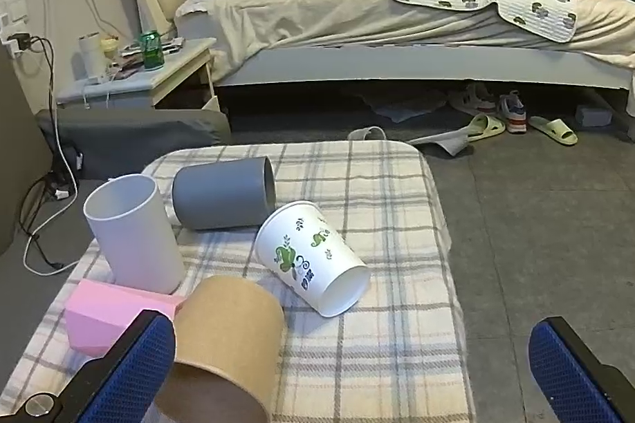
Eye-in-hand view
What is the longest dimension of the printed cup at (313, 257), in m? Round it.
Approximately 0.10 metres.
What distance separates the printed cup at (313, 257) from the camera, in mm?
322 millimetres from the camera.
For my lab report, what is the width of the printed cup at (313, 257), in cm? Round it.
6 centimetres
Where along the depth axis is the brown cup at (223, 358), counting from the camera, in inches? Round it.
9 inches.
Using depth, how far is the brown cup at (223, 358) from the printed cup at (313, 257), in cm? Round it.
Approximately 12 centimetres.
